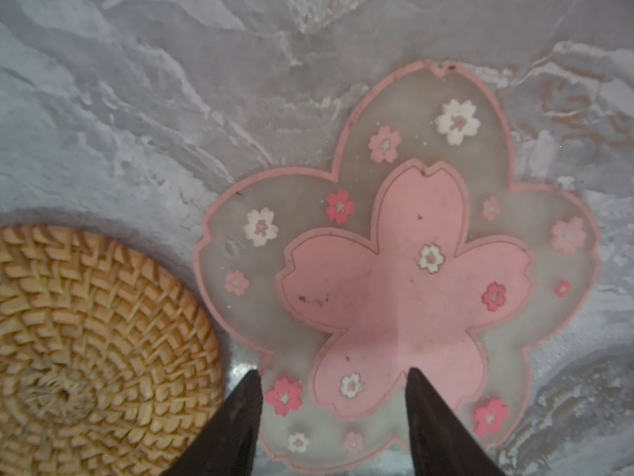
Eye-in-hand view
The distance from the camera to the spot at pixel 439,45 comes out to 84 millimetres.
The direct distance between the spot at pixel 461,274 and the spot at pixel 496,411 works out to 65 millimetres.
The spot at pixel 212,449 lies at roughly 64 millimetres from the camera.
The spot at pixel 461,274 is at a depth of 100 millimetres.
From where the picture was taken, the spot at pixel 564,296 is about 105 millimetres away.
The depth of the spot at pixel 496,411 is 115 millimetres.
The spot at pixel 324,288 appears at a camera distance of 99 millimetres.
